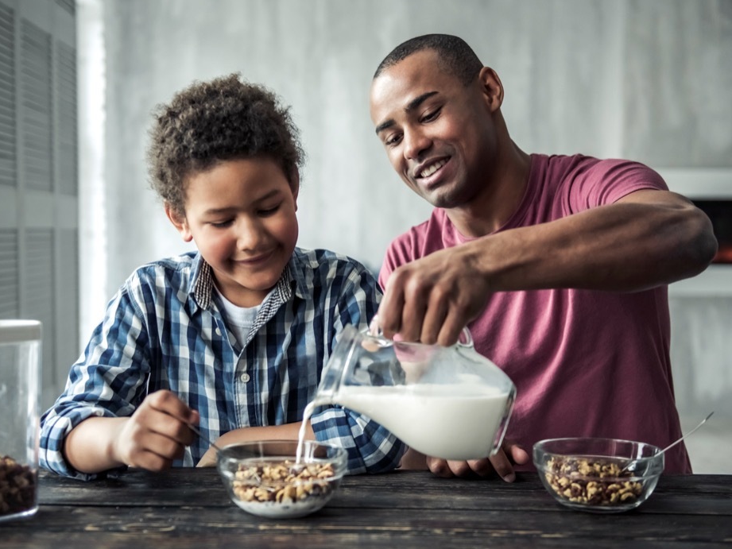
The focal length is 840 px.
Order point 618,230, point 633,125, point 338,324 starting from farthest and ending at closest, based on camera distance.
point 633,125
point 338,324
point 618,230

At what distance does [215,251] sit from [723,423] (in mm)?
3670

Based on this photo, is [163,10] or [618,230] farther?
[163,10]

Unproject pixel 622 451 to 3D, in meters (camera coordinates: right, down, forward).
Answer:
(0.34, 0.23, 1.12)

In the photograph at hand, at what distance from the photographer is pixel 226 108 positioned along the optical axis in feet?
4.61

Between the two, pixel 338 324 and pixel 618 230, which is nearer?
pixel 618 230

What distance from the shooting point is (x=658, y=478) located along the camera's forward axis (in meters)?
1.07

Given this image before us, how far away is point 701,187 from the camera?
418 cm

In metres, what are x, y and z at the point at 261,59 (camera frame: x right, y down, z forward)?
(-0.59, -1.23, 4.79)

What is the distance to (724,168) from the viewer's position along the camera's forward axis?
4207 mm

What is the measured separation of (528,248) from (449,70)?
793 mm

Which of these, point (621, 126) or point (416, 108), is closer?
point (416, 108)

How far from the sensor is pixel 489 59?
4.80 meters

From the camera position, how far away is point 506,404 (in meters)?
0.99

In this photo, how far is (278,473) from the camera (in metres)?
1.00

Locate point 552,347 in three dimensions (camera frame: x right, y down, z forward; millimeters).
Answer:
(364, 143, 1660)

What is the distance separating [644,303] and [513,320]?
265 millimetres

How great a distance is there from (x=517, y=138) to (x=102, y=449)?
407 cm

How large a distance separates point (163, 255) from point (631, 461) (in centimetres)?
406

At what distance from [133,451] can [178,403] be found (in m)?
0.08

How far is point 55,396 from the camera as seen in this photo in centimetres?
340

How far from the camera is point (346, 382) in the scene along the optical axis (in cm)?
98

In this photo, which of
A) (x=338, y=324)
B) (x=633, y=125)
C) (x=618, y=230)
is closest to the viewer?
(x=618, y=230)
